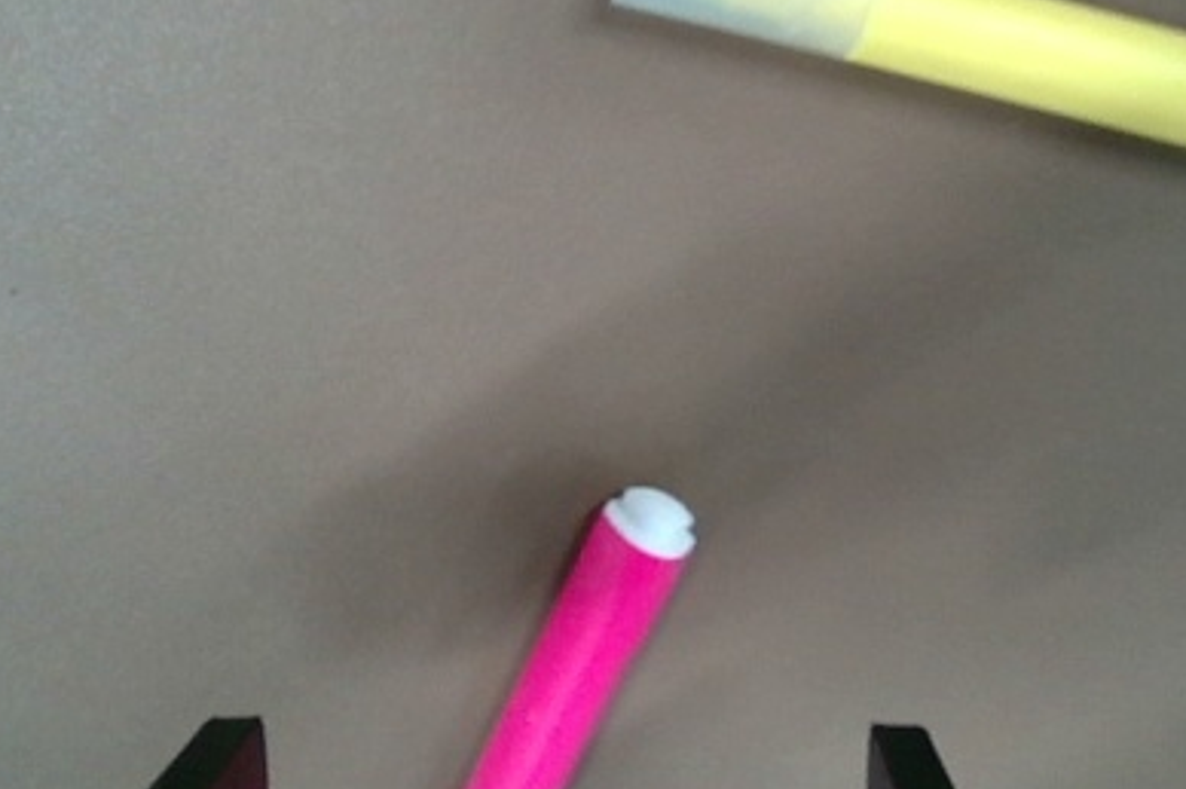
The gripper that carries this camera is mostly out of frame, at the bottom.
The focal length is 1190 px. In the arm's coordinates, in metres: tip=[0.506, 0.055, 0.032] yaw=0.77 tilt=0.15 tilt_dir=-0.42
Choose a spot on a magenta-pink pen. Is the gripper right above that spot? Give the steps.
Magenta-pink pen: pixel (542, 744)
Going straight down, the gripper lands at: (576, 655)
Offset right in the picture ≈ -0.007 m
Offset up in the picture ≈ -0.017 m
Picture right, in the arm's axes = (cos(yaw), sin(yaw)) = (cos(0.77), sin(0.77)) = (0.718, 0.696)
Picture up, in the arm's axes = (-sin(yaw), cos(yaw)) = (-0.696, 0.718)
Move = offset right × picture right + offset up × picture up = -0.007 × (0.718, 0.696) + (-0.017) × (-0.696, 0.718) = (0.007, -0.017) m
Goal = tip + move = (0.506, 0.055) + (0.007, -0.017) = (0.513, 0.038) m
Distance to move = √(0.007² + (-0.017)²) = 0.018 m
Lined up (within 0.02 m)? 0.018 < 0.02, so yes
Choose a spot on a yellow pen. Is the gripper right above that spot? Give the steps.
Yellow pen: pixel (1046, 50)
Going straight down, the gripper lands at: (576, 655)
Offset right in the picture ≈ 0.070 m
Offset up in the picture ≈ 0.095 m
Picture right, in the arm's axes = (cos(yaw), sin(yaw)) = (cos(0.77), sin(0.77)) = (0.718, 0.696)
Picture up, in the arm's axes = (-sin(yaw), cos(yaw)) = (-0.696, 0.718)
Move = offset right × picture right + offset up × picture up = 0.070 × (0.718, 0.696) + 0.095 × (-0.696, 0.718) = (-0.016, 0.117) m
Goal = tip + move = (0.506, 0.055) + (-0.016, 0.117) = (0.490, 0.172) m
Distance to move = √((-0.016)² + 0.117²) = 0.118 m
Lined up (within 0.02 m)? 0.118 ≥ 0.02, so no
